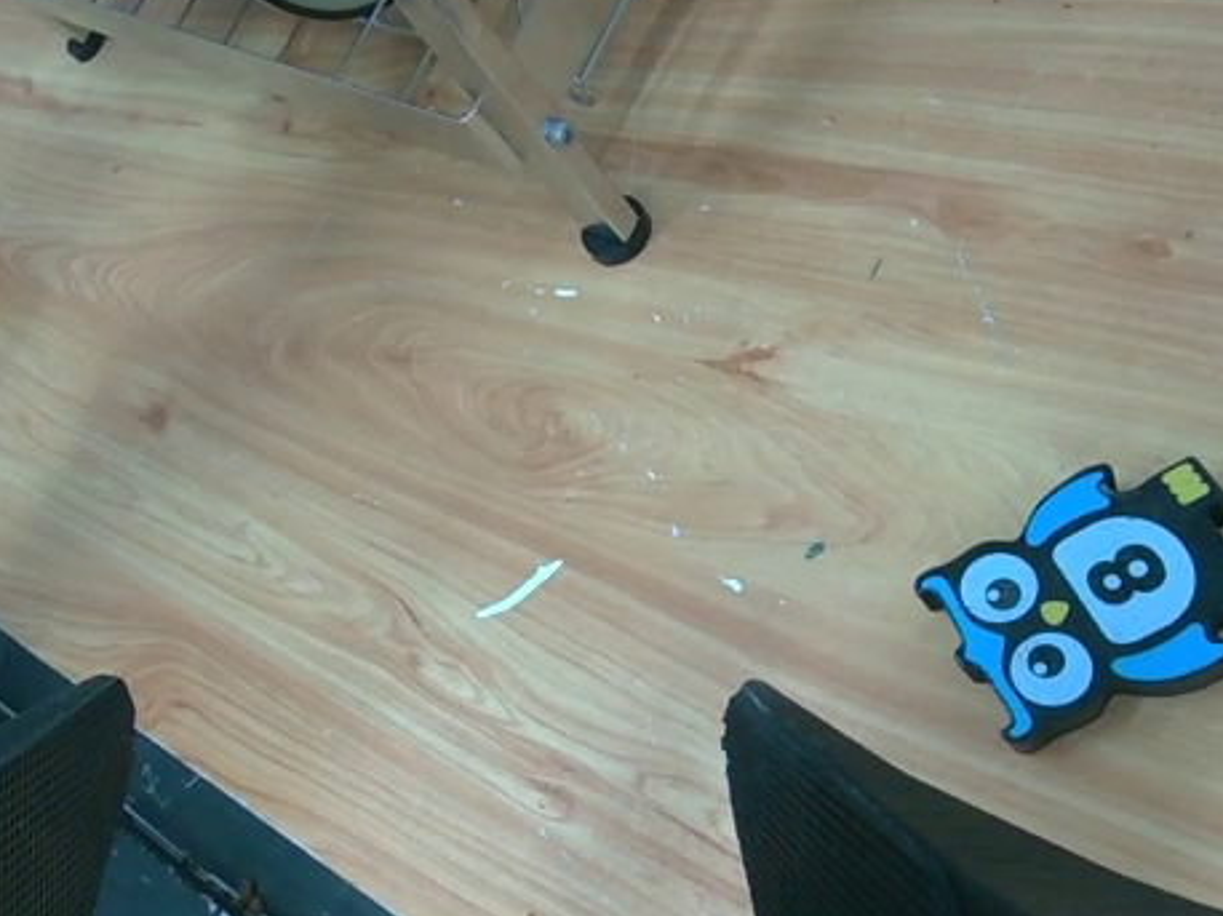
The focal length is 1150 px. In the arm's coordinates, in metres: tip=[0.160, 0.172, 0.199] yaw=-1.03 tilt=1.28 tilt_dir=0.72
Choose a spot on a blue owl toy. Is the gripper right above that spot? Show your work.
Blue owl toy: pixel (1096, 599)
Where the gripper would land: (828, 849)
Error right in the image ~ 0.073 m
Error up in the image ~ 0.050 m
Image right, in the arm's axes = (cos(yaw), sin(yaw)) = (cos(-1.03), sin(-1.03)) = (0.515, -0.857)
Image up, in the arm's axes = (-sin(yaw), cos(yaw)) = (0.857, 0.515)
Move = error right * image right + error up * image up = 0.073 * (0.515, -0.857) + 0.050 * (0.857, 0.515) = (0.080, -0.037) m
New position = tip + move = (0.160, 0.172) + (0.080, -0.037) = (0.240, 0.135) m
Length of the move = sqrt(0.080**2 + (-0.037)**2) = 0.088 m
Lined up (within 0.02 m)? 0.088 >= 0.02, so no
